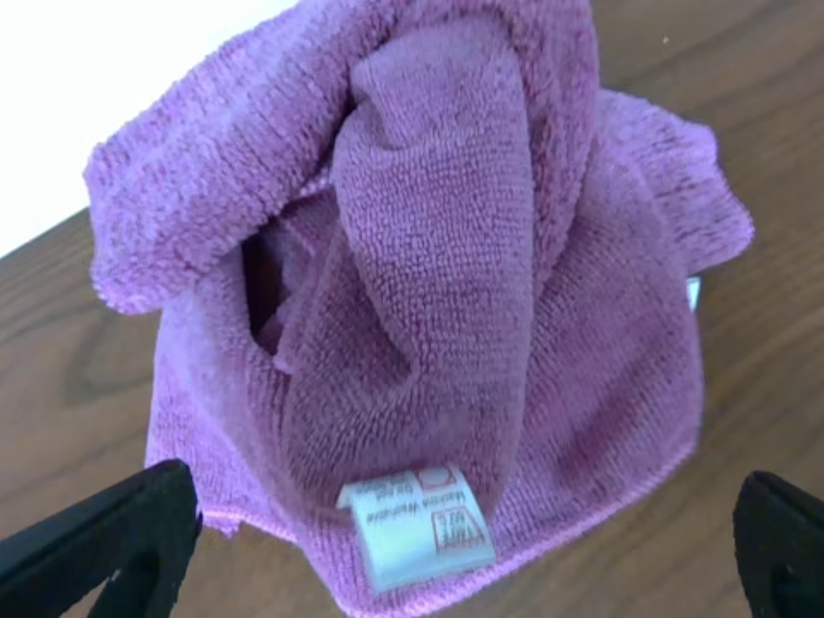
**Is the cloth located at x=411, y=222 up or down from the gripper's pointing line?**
Up.

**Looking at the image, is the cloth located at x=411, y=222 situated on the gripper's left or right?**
Left.

